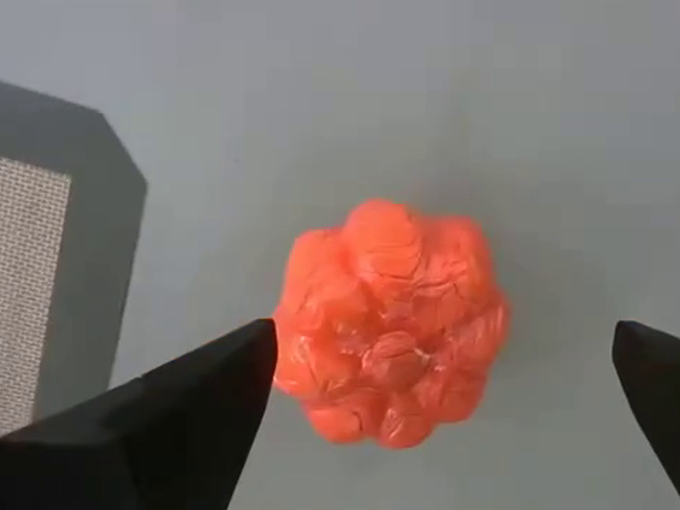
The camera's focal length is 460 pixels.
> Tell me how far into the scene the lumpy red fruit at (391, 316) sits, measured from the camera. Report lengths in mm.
118
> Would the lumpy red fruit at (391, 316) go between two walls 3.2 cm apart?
No
